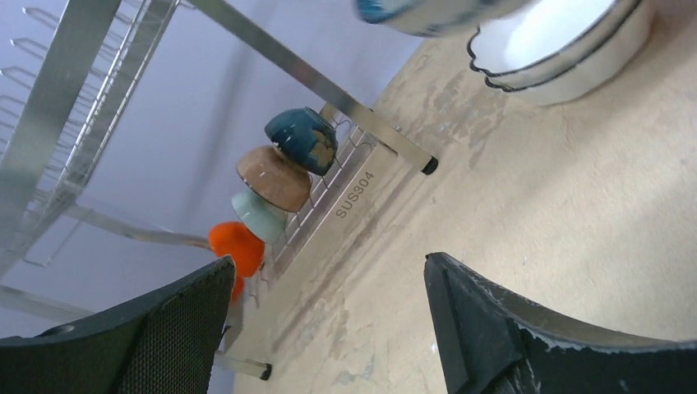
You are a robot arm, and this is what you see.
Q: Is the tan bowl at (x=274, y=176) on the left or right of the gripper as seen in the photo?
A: Left, that's it.
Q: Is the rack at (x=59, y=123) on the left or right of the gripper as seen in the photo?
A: Left, that's it.
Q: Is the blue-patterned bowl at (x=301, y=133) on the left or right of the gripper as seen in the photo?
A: Left, that's it.
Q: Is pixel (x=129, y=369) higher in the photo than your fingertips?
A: No.
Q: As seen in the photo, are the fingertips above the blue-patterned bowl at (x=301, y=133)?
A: No.
